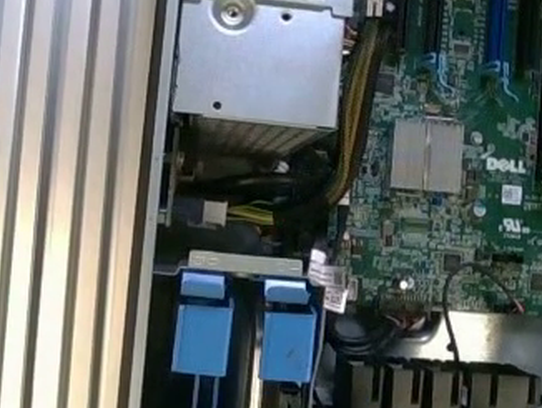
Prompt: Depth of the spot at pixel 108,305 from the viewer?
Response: 15.9 in.

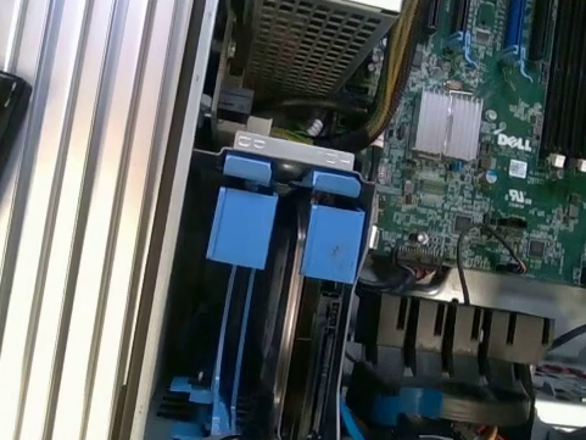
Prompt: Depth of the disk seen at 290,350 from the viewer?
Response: 6.9 in.

